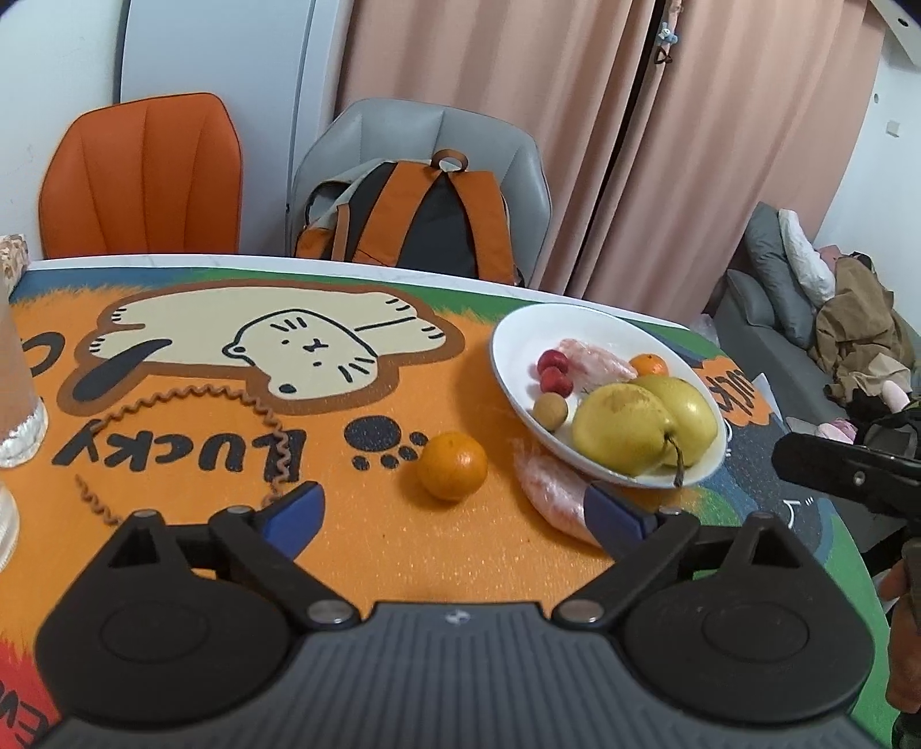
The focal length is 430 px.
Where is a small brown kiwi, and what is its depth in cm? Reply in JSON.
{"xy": [551, 412], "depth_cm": 29.1}
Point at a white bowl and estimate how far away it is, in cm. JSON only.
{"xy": [535, 329], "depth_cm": 36.7}
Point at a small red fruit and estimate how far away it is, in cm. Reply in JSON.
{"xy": [554, 381], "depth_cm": 32.4}
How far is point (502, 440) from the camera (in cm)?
29.8
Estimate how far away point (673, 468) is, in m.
0.286
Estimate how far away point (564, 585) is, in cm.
22.0
